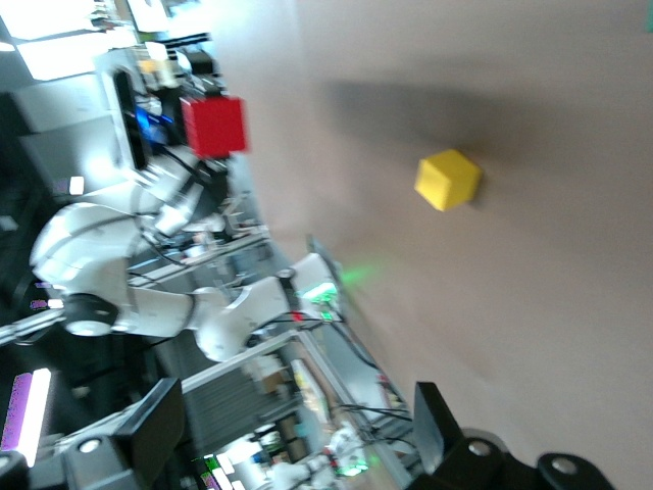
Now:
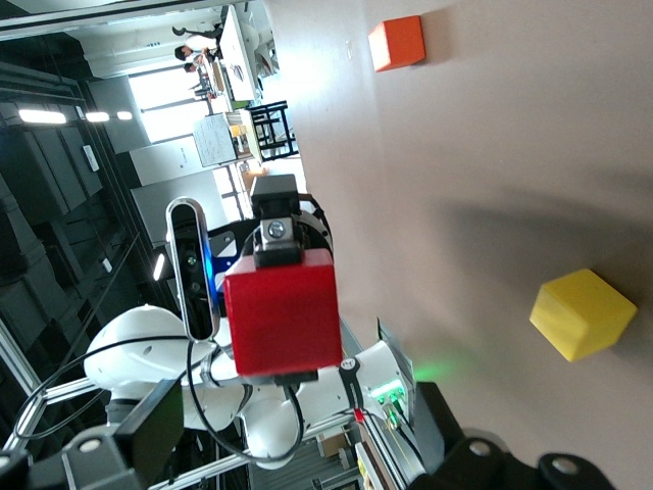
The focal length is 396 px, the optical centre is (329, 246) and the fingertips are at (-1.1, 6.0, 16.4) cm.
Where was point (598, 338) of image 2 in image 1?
[458, 191]
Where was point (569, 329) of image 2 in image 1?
[440, 187]
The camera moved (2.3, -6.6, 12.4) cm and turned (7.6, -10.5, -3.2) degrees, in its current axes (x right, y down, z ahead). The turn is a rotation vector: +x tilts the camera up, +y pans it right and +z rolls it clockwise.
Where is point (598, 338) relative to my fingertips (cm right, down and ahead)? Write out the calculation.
In image 1: (458, 191)
Lens distortion: small
Corrected for the turn = (458, 191) rotated by (-7.6, 10.5, 3.2) degrees = (545, 252)
Shift in y = 252 - 338 = -86 px
Pixels from centre = 252 - 246 = 6 px
Depth = (focal length * move down - pixels from centre * move ahead) / shift = (396 * (-6.6) - 6 * 12.4) / (-86) = (-2613.6 - 74.4) / (-86) = -2688 / (-86) = 31.3 cm
Right of the camera ≈ 21.6 cm
Down from the camera ≈ 7.3 cm
Offset = (right, down, depth) - fingertips = (21.6, 7.3, 31.3) - (-1.1, 6.0, 16.4) = (22.7, 1.3, 14.9) cm
Between the fingers? no
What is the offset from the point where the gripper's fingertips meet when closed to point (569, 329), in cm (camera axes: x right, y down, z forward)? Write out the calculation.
In image 1: (440, 187)
Lens distortion: small
Corrected for the turn = (440, 187) rotated by (-7.6, 10.5, 3.2) degrees = (524, 247)
Shift in y = 247 - 329 = -82 px
Pixels from centre = 247 - 246 = 1 px
Depth = (focal length * move down - pixels from centre * move ahead) / shift = (396 * (-6.6) - 1 * 12.4) / (-82) = (-2613.6 - 12.4) / (-82) = -2626 / (-82) = 32.0 cm
Right of the camera ≈ 19.7 cm
Down from the camera ≈ 6.7 cm
Offset = (right, down, depth) - fingertips = (19.7, 6.7, 32.0) - (-1.1, 6.0, 16.4) = (20.8, 0.7, 15.6) cm
Between the fingers? no
